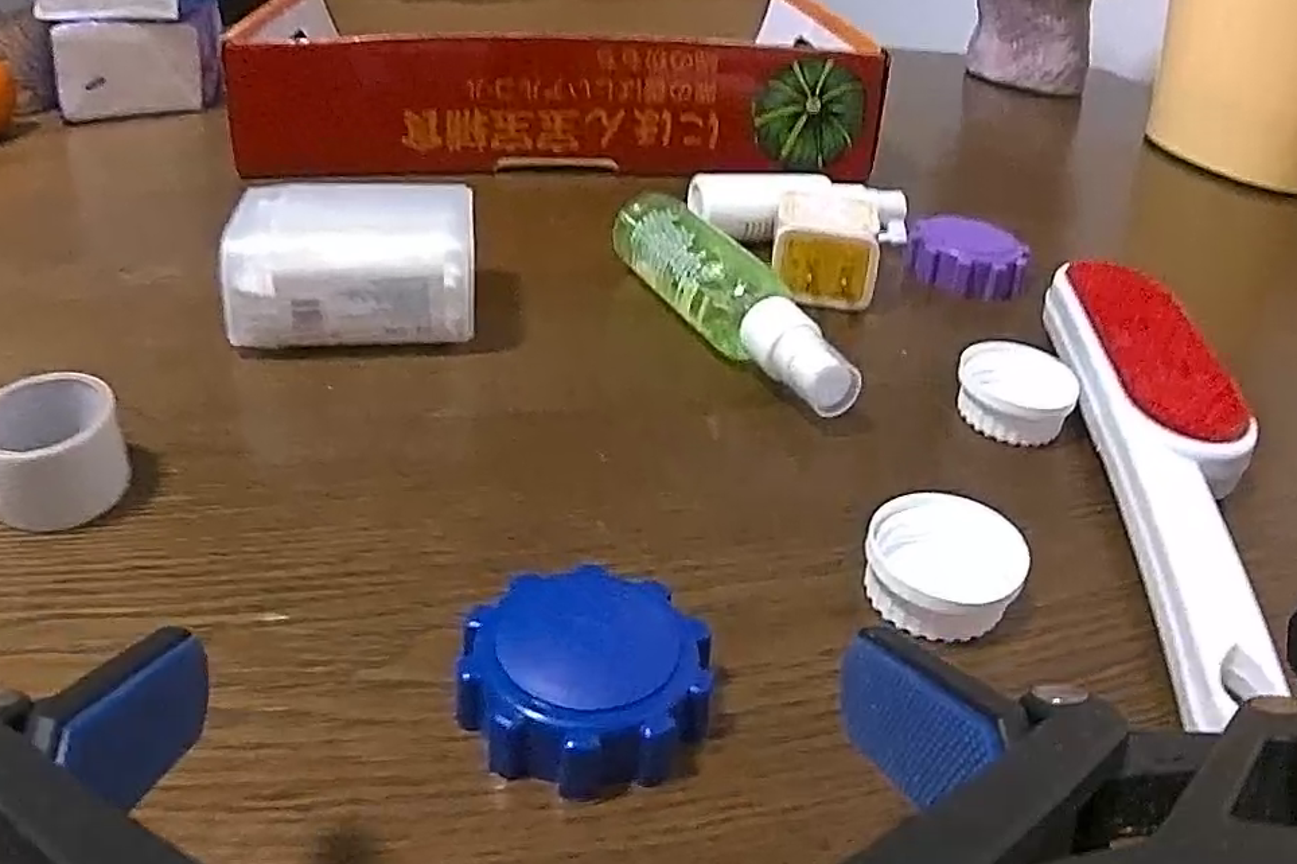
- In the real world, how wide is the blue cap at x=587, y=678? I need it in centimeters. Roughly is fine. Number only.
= 5
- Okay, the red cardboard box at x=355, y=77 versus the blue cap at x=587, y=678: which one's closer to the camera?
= blue cap
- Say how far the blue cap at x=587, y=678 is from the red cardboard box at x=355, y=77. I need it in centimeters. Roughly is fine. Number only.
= 35
